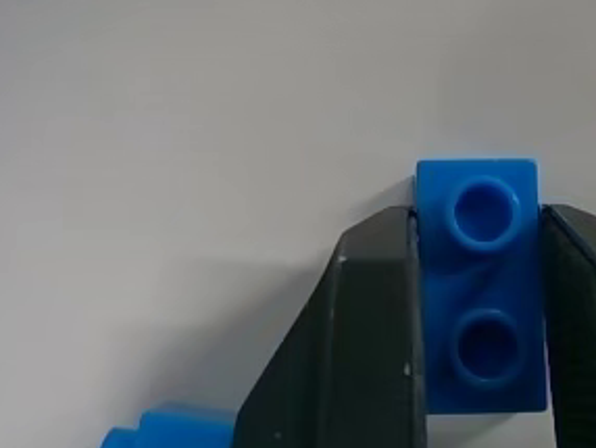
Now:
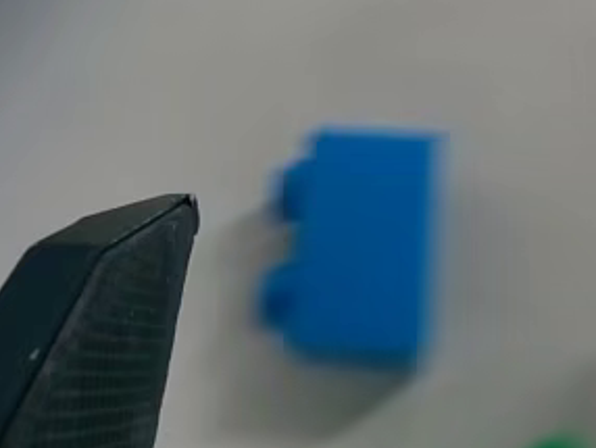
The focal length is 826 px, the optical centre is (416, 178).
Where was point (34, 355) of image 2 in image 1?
on the gripper
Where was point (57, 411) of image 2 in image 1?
on the gripper
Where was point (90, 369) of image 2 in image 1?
on the gripper
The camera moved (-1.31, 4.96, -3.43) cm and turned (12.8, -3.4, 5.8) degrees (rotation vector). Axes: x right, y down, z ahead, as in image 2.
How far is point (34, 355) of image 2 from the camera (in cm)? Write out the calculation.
Match in image 1: it moves with the camera, so can't triangulate
Depth: about 6.3 cm
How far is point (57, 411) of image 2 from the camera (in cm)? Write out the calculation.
Match in image 1: it moves with the camera, so can't triangulate
Depth: about 6.4 cm
